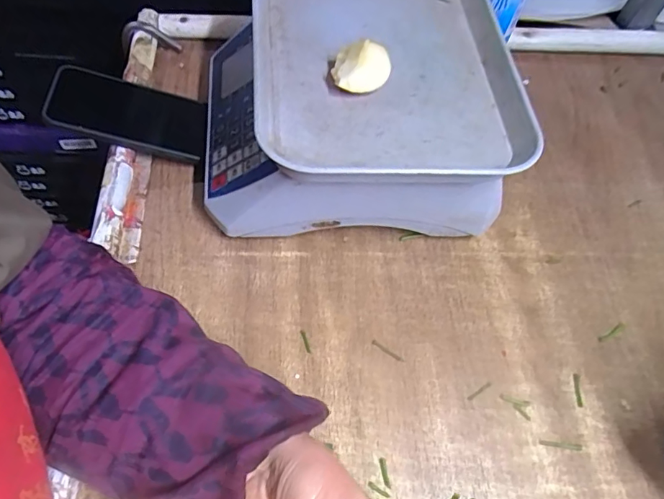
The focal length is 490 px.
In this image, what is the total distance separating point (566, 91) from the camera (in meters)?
0.627

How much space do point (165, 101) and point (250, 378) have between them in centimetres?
33.6

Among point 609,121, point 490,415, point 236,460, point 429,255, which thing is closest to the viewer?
point 236,460

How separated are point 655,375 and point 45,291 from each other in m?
0.472

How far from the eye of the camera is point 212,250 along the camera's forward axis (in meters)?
0.432

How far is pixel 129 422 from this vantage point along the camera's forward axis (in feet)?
0.853

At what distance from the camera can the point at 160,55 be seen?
1.926 feet

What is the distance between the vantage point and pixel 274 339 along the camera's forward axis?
392 millimetres

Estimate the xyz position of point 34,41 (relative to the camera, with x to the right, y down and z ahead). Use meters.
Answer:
(-0.405, -0.279, 0.666)

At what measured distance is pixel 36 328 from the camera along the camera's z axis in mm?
274

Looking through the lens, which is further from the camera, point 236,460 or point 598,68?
point 598,68

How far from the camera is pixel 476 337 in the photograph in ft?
1.378

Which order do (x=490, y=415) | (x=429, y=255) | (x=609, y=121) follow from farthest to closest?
(x=609, y=121)
(x=429, y=255)
(x=490, y=415)

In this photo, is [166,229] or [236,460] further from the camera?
[166,229]

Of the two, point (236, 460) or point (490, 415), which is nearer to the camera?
point (236, 460)

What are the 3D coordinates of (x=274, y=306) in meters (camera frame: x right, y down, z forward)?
(-0.051, 0.050, 0.409)

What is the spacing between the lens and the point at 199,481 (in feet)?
0.835

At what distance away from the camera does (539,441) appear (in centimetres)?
37.3

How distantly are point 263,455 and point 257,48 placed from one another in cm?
32.7

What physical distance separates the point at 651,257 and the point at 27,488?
0.544 m

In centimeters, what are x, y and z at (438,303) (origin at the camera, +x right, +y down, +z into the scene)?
(9.1, 5.0, 43.1)

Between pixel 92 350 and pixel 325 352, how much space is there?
181 millimetres

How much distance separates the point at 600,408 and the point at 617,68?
17.70 inches
